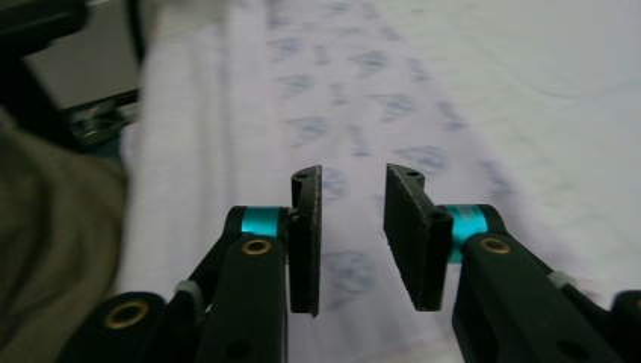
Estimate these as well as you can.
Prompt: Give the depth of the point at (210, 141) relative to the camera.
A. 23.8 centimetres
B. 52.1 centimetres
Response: A.

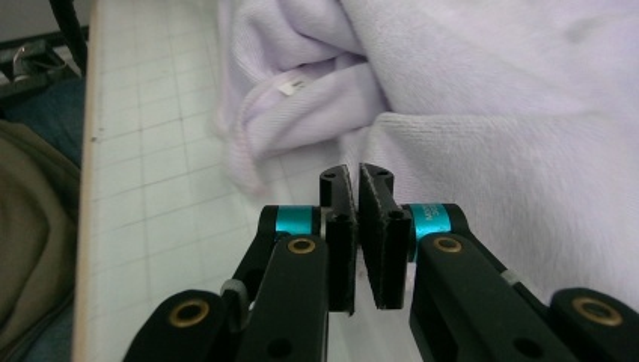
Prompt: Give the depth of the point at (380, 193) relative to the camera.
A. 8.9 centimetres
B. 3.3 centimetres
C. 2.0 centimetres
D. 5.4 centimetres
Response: A.

